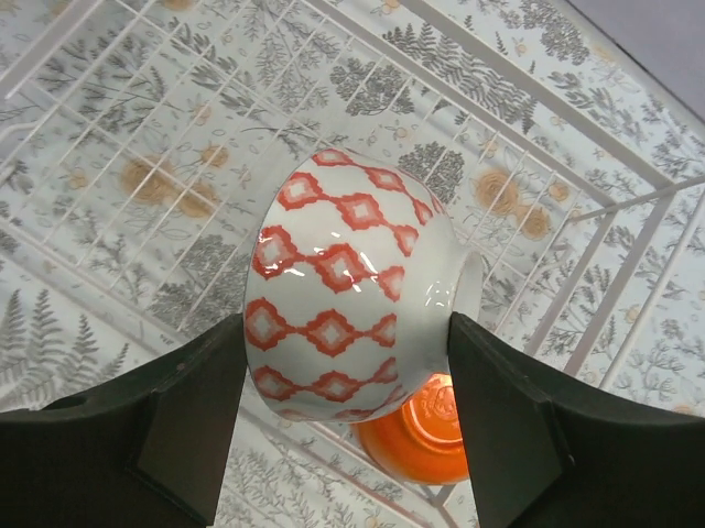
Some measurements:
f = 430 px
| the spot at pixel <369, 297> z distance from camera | 13.5 cm |
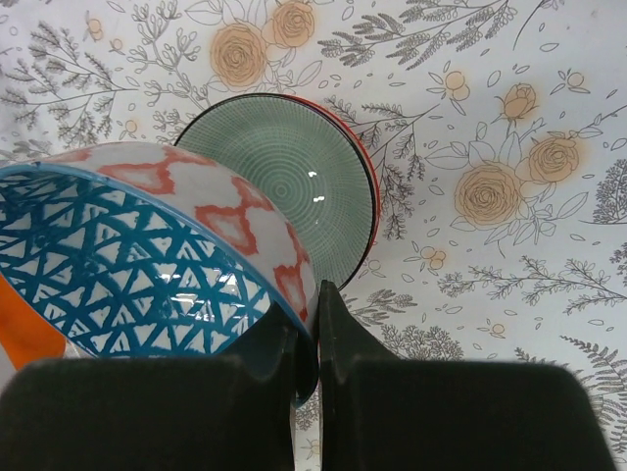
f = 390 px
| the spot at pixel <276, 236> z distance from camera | 11.2 cm |
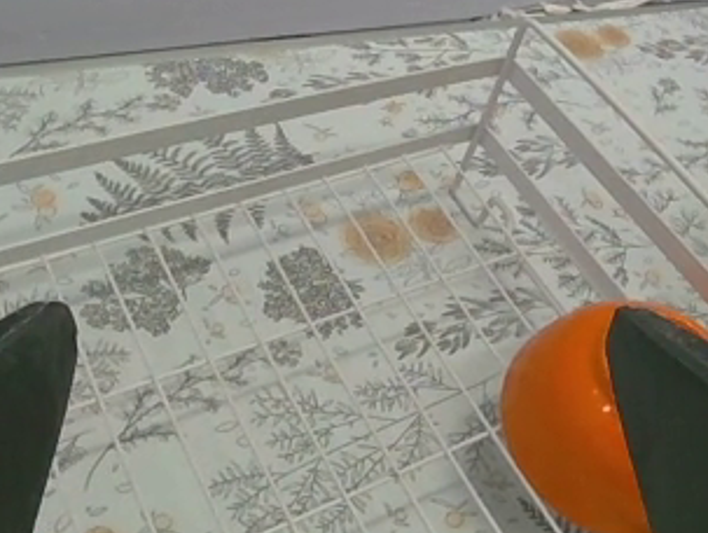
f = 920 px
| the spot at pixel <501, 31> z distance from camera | 71.7 cm |
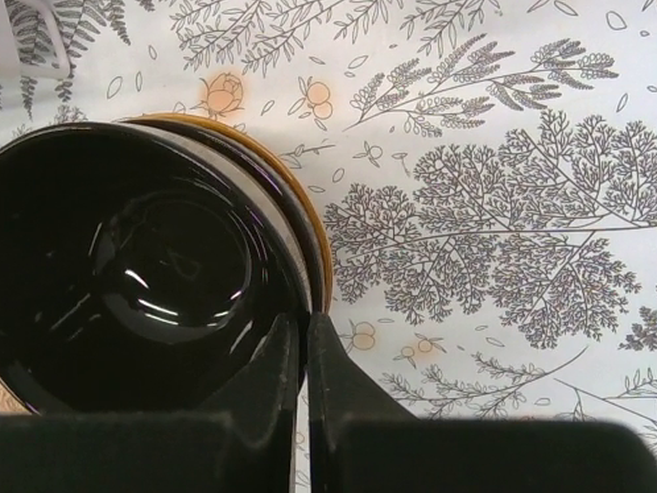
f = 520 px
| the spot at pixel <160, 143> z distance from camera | 12.8 cm |
